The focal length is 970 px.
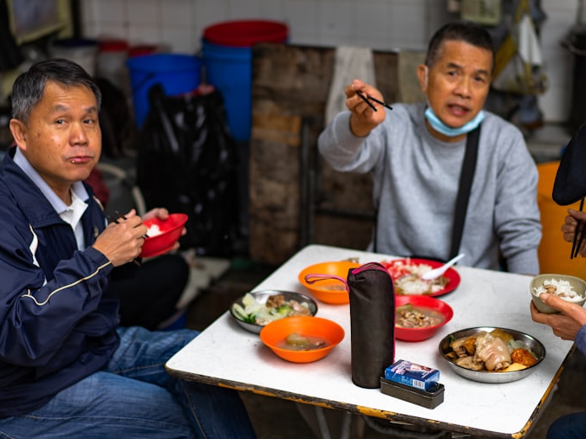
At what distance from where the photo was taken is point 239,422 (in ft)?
9.49

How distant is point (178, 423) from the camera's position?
9.43ft

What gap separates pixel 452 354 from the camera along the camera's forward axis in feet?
8.43

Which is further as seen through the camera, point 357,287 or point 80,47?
point 80,47

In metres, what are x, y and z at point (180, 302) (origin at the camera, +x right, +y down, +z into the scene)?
(-0.57, 0.42, 4.95)

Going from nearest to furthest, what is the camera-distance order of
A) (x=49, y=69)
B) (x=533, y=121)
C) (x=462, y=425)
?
(x=462, y=425) < (x=49, y=69) < (x=533, y=121)

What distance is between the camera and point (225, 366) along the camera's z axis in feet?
8.42

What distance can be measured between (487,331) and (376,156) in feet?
3.62

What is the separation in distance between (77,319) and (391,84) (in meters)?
2.63

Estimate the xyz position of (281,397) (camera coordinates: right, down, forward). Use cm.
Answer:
(-3, 44, 242)

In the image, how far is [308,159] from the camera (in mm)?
5063

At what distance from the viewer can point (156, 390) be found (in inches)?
115

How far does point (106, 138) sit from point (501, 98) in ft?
6.86

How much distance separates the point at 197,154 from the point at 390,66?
1168 millimetres

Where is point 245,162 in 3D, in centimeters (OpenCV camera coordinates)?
(-28, -34, 581)

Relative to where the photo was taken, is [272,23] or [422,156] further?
[272,23]

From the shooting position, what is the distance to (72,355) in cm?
285

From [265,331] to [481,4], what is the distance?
2981 mm

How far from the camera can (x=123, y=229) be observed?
108 inches

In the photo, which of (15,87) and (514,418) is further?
(15,87)

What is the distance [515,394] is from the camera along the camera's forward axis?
238cm

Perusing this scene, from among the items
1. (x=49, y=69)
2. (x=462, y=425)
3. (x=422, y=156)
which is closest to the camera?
(x=462, y=425)

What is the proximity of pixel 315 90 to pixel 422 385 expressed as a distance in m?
2.86
